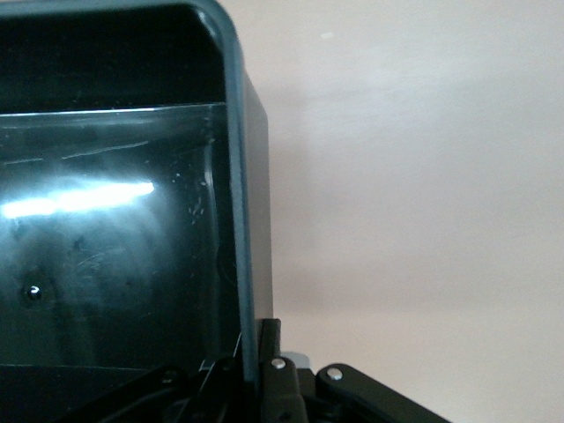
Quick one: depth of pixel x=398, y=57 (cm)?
37.0 cm.
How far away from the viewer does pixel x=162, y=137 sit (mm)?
186 mm.
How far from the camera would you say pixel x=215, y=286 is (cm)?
20.4 cm.
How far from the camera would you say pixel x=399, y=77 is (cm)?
37.5 cm.
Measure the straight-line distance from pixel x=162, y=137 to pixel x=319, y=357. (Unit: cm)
38.6 cm.
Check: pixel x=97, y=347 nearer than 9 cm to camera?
No.
